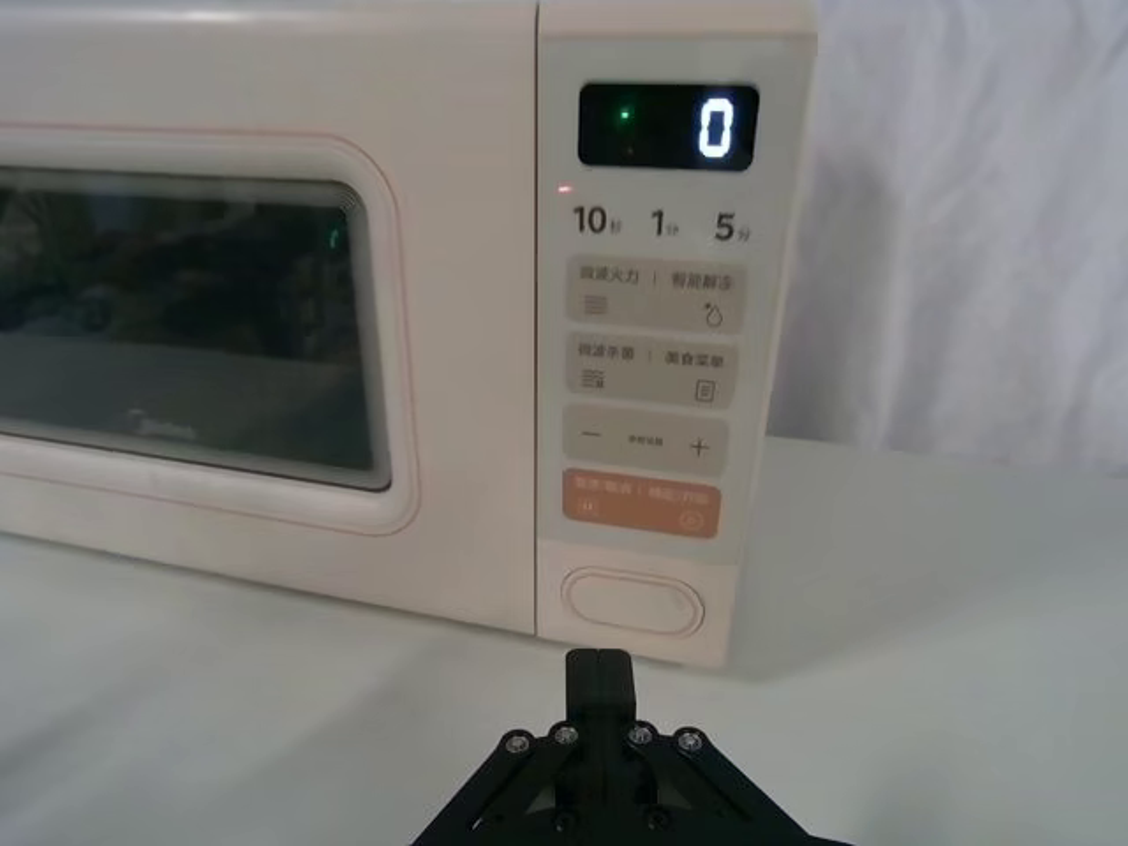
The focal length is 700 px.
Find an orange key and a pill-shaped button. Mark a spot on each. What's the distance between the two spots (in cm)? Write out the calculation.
Orange key: pixel (642, 504), depth ≈ 26.4 cm
Pill-shaped button: pixel (635, 601), depth ≈ 28.4 cm
Gap across the image ≈ 4.2 cm
Depth gap = 28.4 - 26.4 = 2.0 cm
Distance = √(gap across the image² + depth gap²) = √(4.2² + 2.0²) = 4.7 cm
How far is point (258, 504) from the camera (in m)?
0.31
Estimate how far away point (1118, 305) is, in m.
0.51
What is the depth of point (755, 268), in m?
0.22
